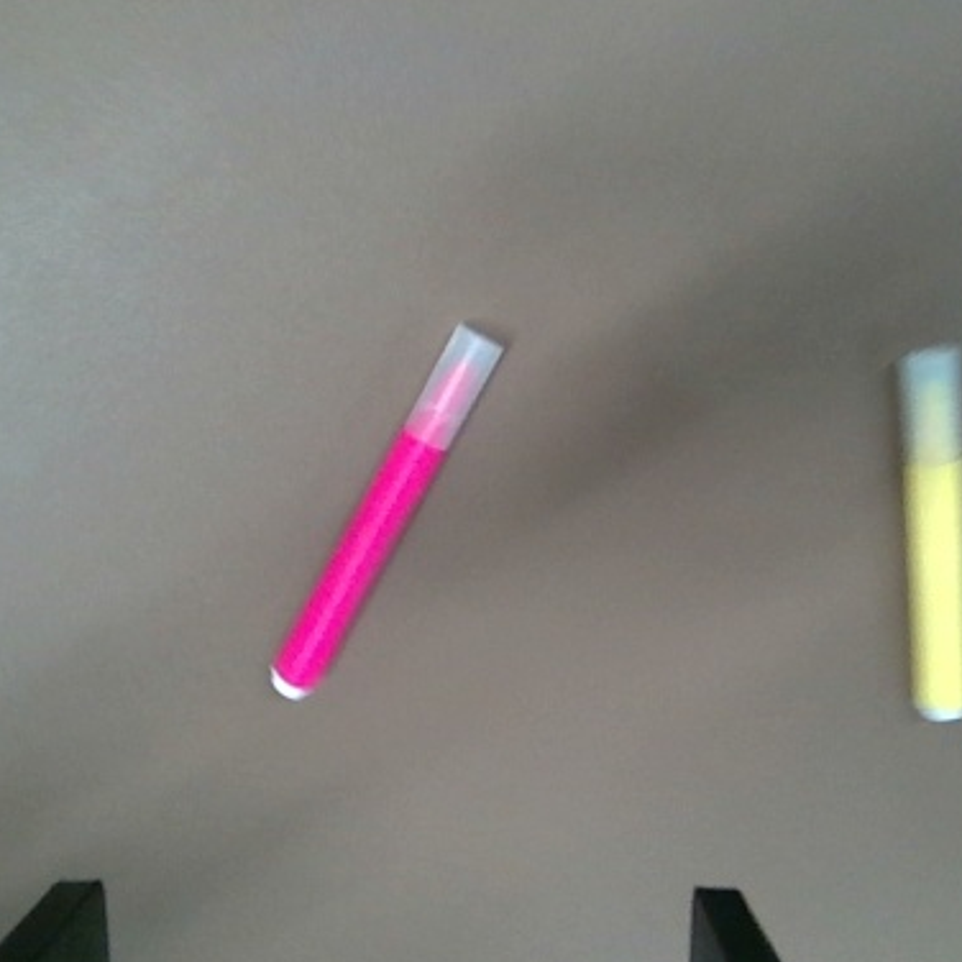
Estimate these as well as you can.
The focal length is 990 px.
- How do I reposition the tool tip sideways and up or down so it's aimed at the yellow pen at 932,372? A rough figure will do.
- Right 0.16 metres and up 0.10 metres.
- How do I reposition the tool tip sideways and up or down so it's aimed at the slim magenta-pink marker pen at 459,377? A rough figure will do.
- Right 0.01 metres and up 0.10 metres.
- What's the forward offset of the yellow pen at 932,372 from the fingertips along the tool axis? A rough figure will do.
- ~0.16 metres.
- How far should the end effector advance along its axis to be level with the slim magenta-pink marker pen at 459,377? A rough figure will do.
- ~0.15 metres.
